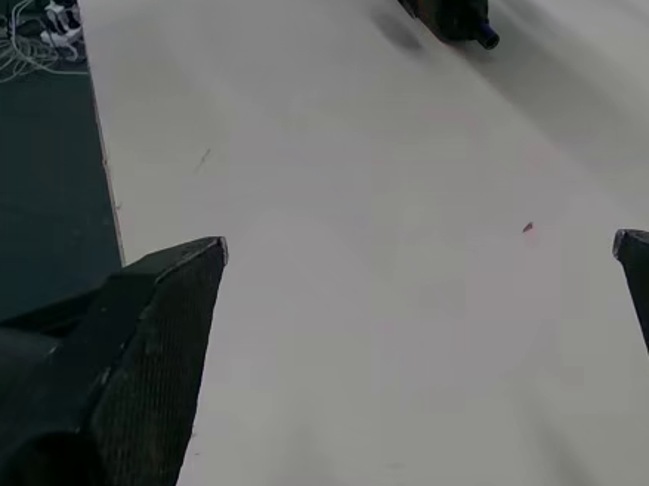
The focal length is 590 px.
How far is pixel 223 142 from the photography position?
0.284m

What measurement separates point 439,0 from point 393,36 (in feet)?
0.113

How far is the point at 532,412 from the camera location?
19.5 cm

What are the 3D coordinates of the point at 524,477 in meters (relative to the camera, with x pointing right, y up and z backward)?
(0.063, -0.074, -0.185)

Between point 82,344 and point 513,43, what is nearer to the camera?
point 82,344

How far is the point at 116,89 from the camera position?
12.31 inches

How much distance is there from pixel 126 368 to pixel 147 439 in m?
0.010

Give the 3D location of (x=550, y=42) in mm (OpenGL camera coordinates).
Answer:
(134, 119, -330)

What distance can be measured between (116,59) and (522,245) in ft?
0.799

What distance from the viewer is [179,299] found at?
0.082m

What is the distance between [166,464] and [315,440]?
0.122 m

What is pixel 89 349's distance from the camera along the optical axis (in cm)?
6.5

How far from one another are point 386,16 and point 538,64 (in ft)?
0.315

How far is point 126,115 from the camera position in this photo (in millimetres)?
298

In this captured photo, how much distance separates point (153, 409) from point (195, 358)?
0.70 inches

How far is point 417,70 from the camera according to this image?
0.314 meters

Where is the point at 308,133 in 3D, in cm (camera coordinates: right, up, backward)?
(-0.8, 5.4, -28.5)

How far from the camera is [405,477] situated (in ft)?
0.612

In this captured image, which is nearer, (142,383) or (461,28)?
(142,383)

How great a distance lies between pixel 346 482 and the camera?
0.185m

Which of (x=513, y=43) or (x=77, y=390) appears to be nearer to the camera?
(x=77, y=390)
